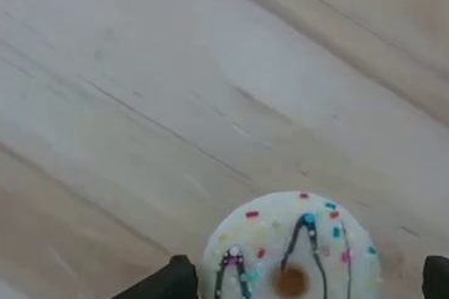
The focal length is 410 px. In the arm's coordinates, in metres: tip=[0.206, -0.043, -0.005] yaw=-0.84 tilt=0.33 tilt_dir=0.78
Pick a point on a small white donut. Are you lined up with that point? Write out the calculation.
Small white donut: pixel (291, 282)
Going straight down, the gripper lands at: (312, 273)
Offset right in the picture: about -0.006 m
Offset up in the picture: about -0.002 m
Picture right, in the arm's axes = (cos(yaw), sin(yaw)) = (cos(-0.84), sin(-0.84)) = (0.667, -0.745)
Picture up, in the arm's axes = (-sin(yaw), cos(yaw)) = (0.745, 0.667)
Move = offset right * picture right + offset up * picture up = -0.006 * (0.667, -0.745) + (-0.002) * (0.745, 0.667) = (-0.005, 0.003) m
Goal = tip + move = (0.206, -0.043) + (-0.005, 0.003) = (0.201, -0.040) m
Distance to move = sqrt((-0.005)^2 + 0.003^2) = 0.006 m
Lined up (within 0.02 m)? 0.006 < 0.02, so yes
